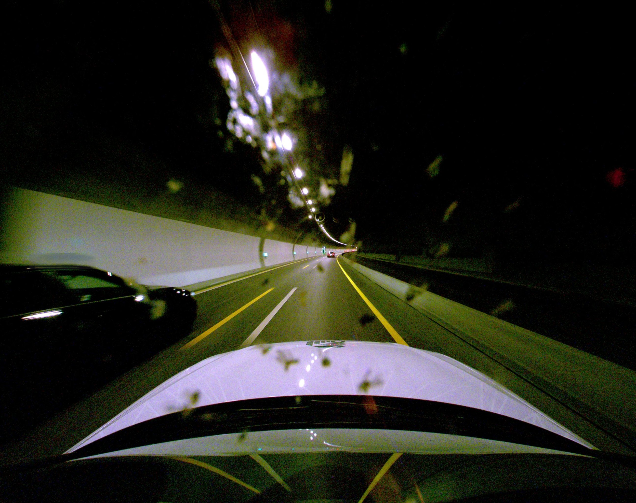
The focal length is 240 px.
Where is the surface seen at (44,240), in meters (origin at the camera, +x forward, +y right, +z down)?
(5.90, -6.89, -0.23)

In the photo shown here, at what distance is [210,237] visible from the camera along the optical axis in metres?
14.1

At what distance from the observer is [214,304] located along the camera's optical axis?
7100 mm

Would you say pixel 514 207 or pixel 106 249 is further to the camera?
pixel 514 207

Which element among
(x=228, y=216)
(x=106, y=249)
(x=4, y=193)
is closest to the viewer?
(x=4, y=193)

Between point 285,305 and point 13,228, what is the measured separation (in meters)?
6.35

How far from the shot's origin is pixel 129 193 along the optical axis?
26.0ft

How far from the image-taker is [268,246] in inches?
1078

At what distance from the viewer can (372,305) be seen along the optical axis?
6.52m

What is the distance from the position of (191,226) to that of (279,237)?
19918 millimetres

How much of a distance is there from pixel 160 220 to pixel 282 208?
48.7 feet

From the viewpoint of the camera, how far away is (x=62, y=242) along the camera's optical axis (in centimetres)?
630

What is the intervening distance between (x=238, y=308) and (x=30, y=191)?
536cm

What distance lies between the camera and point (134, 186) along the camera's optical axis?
7.92 m

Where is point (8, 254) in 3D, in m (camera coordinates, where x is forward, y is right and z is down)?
(5.24, -6.91, 0.10)

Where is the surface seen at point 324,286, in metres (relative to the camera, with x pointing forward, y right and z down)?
(10.30, 0.10, 1.56)

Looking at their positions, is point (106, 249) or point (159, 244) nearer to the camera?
point (106, 249)

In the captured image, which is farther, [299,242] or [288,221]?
[299,242]

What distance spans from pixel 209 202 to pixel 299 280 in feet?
20.4

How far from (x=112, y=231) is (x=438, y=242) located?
71.6 ft

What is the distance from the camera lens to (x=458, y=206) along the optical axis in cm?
1626

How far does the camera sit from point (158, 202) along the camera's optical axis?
9.35 m

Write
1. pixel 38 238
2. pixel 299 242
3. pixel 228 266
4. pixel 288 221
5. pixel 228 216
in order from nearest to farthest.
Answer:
pixel 38 238
pixel 228 216
pixel 228 266
pixel 288 221
pixel 299 242
